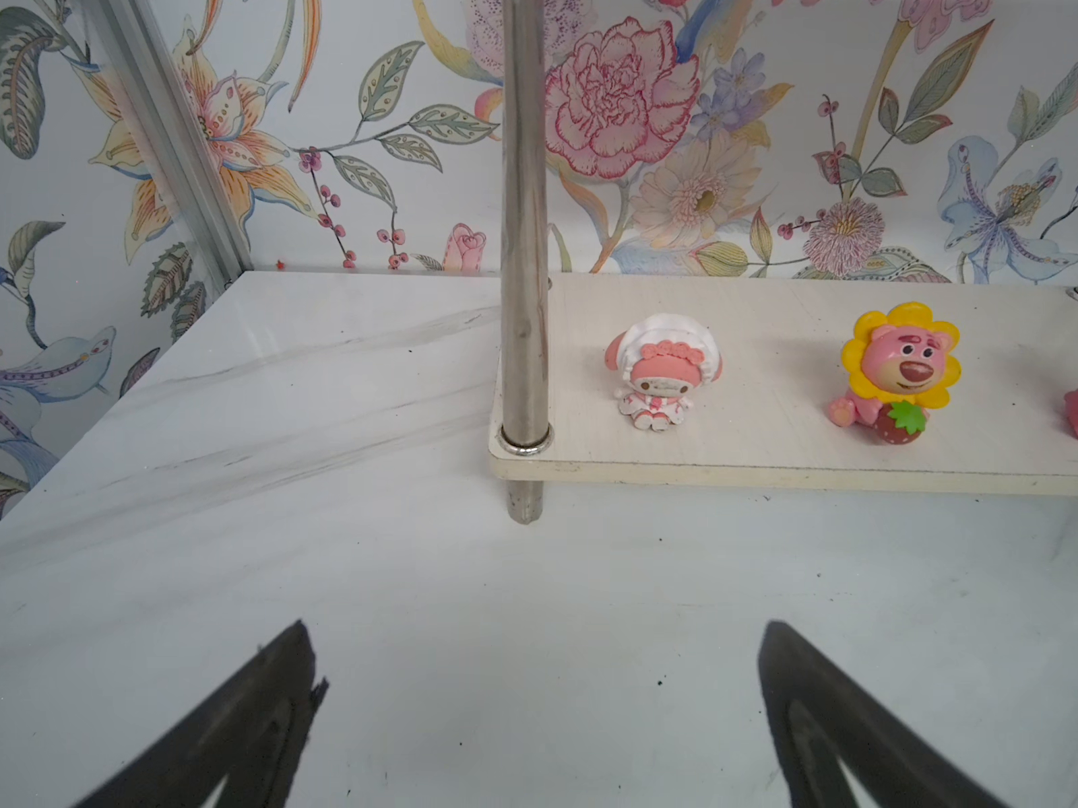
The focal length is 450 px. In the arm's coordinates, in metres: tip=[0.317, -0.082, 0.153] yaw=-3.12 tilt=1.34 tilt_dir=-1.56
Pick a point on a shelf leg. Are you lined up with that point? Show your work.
Shelf leg: pixel (523, 280)
Where the gripper would land if it went straight down: (528, 806)
Offset right in the image: about -0.006 m
Offset up in the image: about 0.128 m
Image right, in the arm's axes = (cos(yaw), sin(yaw)) = (cos(-3.12), sin(-3.12)) = (-1.000, -0.022)
Image up, in the arm's axes = (-sin(yaw), cos(yaw)) = (0.022, -1.000)
Move = offset right * image right + offset up * image up = -0.006 * (-1.000, -0.022) + 0.128 * (0.022, -1.000) = (0.009, -0.128) m
Target = tip + move = (0.317, -0.082) + (0.009, -0.128) = (0.326, -0.210) m
Distance to move = sqrt(0.009^2 + (-0.128)^2) = 0.128 m
Lined up (within 0.02 m)? 0.128 >= 0.02, so no
